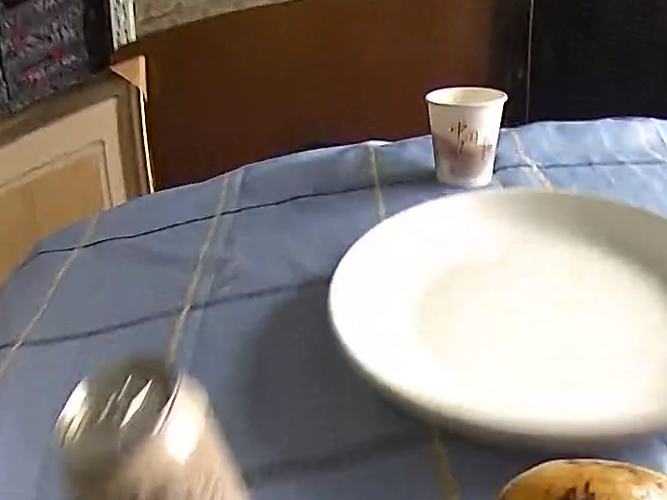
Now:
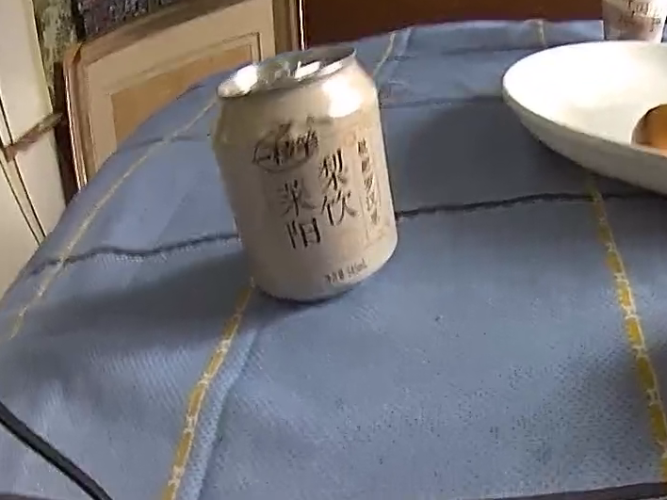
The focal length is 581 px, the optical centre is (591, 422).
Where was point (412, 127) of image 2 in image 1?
[250, 332]
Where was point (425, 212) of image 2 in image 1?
[277, 473]
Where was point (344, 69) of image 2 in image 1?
[178, 404]
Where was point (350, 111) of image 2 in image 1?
[192, 449]
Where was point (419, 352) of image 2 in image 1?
out of view
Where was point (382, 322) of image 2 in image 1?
out of view
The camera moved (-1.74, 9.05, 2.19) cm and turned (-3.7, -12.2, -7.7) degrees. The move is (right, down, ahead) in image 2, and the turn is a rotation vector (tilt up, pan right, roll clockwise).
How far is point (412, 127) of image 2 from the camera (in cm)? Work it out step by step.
Match in image 1: (250, 332)
Lens distortion: too large to triangulate
Estimated depth ≈ 32.5 cm
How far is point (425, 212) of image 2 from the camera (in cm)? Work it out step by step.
Match in image 1: (277, 473)
Lens distortion: too large to triangulate
Estimated depth ≈ 25.6 cm
